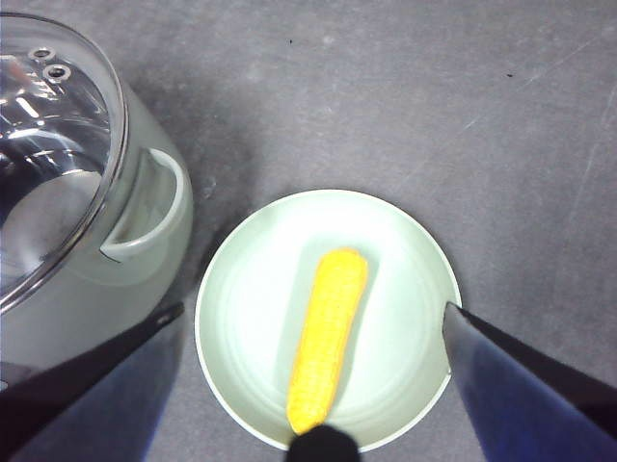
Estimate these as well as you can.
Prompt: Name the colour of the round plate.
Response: Pale green

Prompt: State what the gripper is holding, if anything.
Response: The gripper isn't holding anything between its fingers.

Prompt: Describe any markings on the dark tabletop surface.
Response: The dark grey surface has some light scratch-like lines and small specks.

Prompt: Where along the depth axis is the plate at (x=242, y=290), counting from the camera? Answer in m.
Response: About 0.359 m from the camera.

